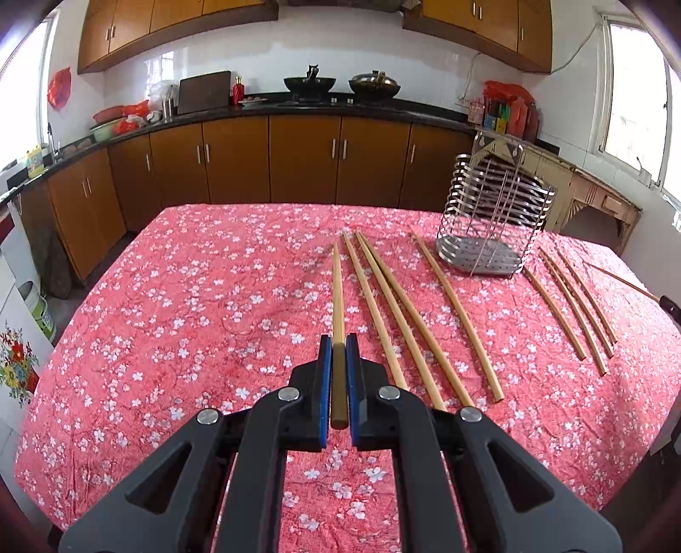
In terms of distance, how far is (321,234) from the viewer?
0.353 meters

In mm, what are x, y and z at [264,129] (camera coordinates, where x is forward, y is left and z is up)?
(1176, 390, 769)

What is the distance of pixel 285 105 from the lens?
1193 millimetres

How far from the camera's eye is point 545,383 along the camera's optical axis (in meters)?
0.178

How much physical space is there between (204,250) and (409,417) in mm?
314

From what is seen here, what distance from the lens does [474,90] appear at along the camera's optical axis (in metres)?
1.479

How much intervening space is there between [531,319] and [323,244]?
0.275m

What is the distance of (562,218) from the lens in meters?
0.696

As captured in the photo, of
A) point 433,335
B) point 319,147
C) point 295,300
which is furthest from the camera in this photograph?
point 319,147

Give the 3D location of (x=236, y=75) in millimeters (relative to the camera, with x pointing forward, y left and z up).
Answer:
(1351, 736, 1424)

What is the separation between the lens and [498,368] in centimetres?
19.7

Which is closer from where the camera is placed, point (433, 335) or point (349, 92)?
point (433, 335)

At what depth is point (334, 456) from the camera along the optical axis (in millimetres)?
139

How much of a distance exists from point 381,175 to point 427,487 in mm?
1503

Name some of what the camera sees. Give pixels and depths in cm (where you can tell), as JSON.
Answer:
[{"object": "metal holder", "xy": [496, 221]}, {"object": "chopstick", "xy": [338, 293]}, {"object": "desk", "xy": [191, 277], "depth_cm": 26.2}]

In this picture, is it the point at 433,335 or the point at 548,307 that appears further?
the point at 548,307

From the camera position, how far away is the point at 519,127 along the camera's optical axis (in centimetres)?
132.0

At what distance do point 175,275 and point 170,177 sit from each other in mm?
1424
